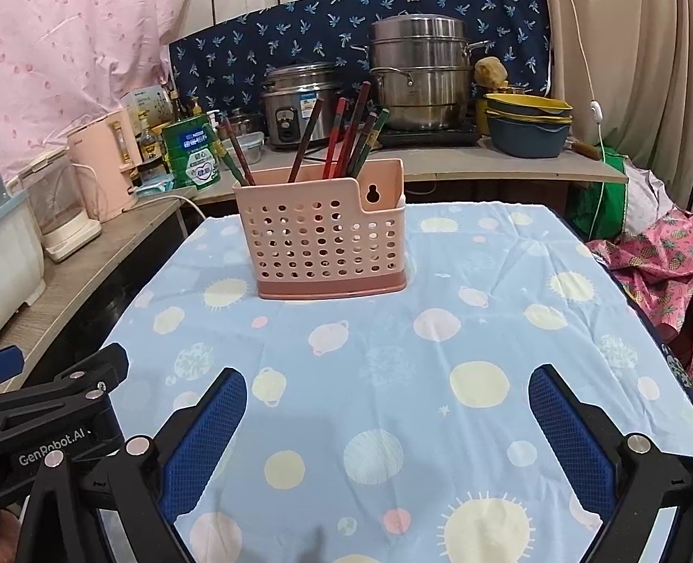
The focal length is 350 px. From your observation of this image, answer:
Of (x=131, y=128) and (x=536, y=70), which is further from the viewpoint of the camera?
(x=536, y=70)

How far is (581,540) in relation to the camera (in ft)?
0.488

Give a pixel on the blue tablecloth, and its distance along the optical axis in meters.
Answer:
(498,289), 0.381 meters

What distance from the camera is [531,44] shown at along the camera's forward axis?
838mm

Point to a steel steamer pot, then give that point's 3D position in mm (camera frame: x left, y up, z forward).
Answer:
(422, 75), at (-175, 511, 742)

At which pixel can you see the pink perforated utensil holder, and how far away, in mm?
(323,239), 380 mm

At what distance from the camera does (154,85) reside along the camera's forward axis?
41.56 inches

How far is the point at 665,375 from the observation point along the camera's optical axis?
0.757 feet

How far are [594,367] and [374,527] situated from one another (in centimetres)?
24.4

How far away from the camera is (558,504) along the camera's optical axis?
177 millimetres

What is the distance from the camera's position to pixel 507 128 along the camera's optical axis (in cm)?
71.4

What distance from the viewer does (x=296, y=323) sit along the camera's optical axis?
0.379m

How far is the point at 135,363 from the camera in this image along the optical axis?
1.152 ft

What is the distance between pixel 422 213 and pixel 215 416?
0.530 m

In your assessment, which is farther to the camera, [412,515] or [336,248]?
[336,248]

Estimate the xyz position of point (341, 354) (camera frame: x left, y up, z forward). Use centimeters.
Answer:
(0.6, -7.0, 33.3)

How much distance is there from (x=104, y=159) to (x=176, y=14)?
84.2cm

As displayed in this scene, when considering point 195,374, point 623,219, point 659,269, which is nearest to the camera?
point 195,374

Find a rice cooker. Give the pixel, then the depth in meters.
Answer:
(299, 103), 0.893 meters

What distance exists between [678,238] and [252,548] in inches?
41.79

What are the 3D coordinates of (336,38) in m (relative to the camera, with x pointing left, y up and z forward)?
(0.058, 0.837, 0.997)
